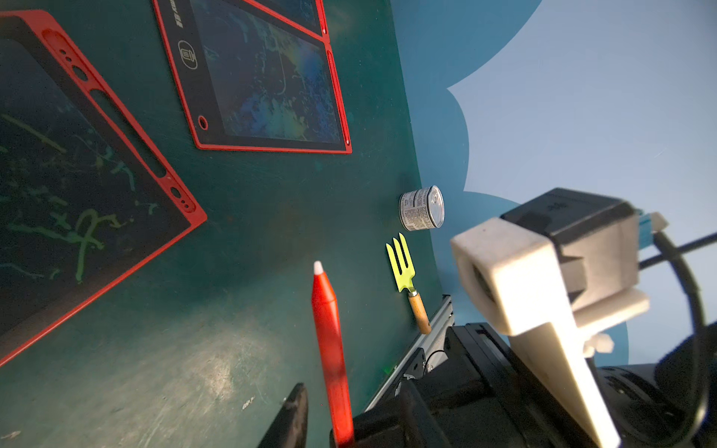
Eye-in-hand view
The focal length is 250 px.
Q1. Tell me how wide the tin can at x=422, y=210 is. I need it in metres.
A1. 0.088

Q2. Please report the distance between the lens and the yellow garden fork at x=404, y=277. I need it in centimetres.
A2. 46.6

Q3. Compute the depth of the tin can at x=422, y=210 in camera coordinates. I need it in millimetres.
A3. 448

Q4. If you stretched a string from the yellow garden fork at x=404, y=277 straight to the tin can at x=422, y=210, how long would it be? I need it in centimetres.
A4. 11.9

